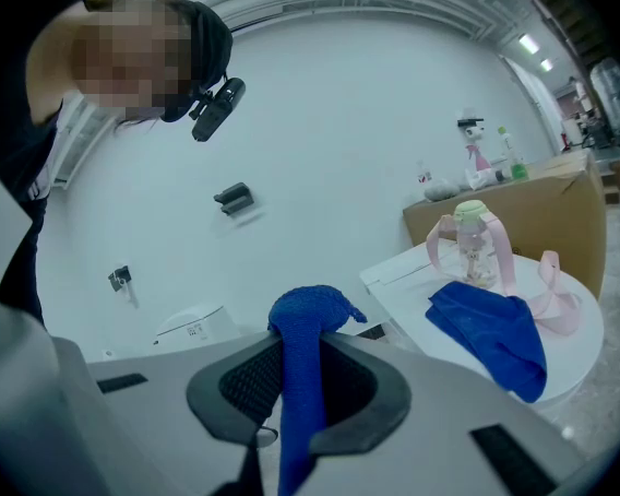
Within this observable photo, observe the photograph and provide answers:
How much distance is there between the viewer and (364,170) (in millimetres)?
837

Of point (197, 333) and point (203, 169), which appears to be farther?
point (203, 169)

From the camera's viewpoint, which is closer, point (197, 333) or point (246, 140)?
point (197, 333)

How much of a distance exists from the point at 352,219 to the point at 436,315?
2.112 ft

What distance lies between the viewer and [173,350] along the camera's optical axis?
556mm

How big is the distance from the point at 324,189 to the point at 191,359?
872mm

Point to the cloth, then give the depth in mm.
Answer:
(305, 319), 99 mm

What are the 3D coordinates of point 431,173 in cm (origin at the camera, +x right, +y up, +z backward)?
(64.1, 39.4, -71.7)

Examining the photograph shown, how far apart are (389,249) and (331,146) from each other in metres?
0.65

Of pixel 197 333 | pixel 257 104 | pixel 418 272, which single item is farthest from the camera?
pixel 257 104

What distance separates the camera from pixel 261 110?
2.629 ft

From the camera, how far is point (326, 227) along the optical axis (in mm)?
855

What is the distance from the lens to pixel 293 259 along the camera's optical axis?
86.4 cm

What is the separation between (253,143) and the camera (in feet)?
2.67

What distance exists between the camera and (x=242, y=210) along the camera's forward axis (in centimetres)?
84.1

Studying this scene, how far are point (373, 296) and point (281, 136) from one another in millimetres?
918

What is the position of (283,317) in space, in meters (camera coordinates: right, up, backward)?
(-0.017, -0.045, -0.100)

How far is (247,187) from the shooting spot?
796 mm
